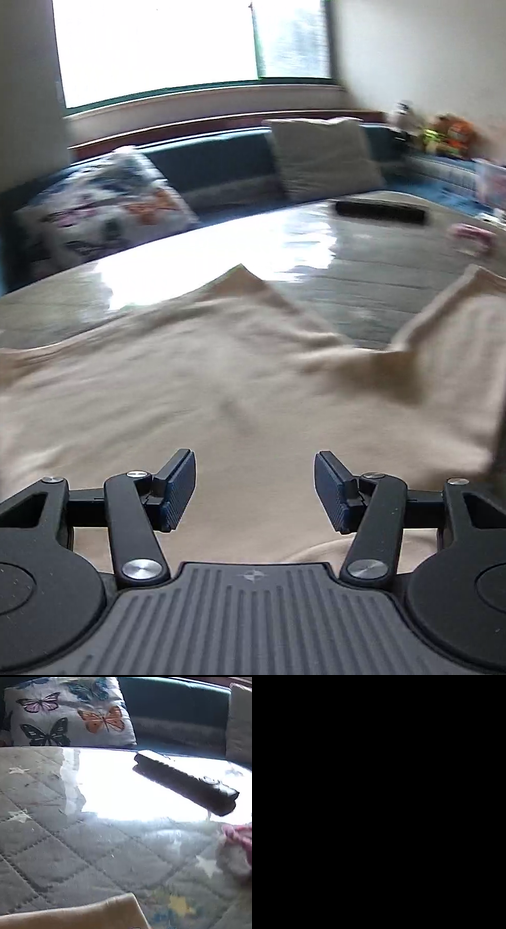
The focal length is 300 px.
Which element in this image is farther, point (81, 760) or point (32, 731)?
point (32, 731)

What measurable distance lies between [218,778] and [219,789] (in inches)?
3.06

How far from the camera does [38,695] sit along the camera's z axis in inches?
55.28

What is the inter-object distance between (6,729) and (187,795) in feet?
4.234

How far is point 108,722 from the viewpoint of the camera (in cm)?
143.1

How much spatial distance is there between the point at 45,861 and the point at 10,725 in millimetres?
1303

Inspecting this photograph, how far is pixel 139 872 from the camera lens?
0.800 ft

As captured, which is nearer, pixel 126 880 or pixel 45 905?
pixel 45 905

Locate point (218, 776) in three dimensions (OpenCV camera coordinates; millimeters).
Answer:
(142, -45, 451)

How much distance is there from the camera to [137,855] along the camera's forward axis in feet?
0.863

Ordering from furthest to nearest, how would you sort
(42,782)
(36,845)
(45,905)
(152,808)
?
(42,782)
(152,808)
(36,845)
(45,905)

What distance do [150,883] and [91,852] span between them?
6.1cm

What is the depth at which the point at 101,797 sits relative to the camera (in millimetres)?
352

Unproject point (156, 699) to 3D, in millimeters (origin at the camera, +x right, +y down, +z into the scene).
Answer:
(160, -602, 1666)

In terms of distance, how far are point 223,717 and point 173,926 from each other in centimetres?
171.8

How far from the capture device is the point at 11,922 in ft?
0.518

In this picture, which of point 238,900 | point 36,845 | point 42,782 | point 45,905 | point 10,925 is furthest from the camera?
point 42,782

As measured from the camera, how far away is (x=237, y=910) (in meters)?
0.214

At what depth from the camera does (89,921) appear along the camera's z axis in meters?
0.167

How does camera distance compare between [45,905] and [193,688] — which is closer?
[45,905]

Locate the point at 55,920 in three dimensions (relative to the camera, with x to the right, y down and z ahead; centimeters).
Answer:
(-4.3, 6.7, 16.4)

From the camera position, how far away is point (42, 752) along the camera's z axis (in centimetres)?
46.5

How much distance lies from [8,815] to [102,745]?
114.2 centimetres
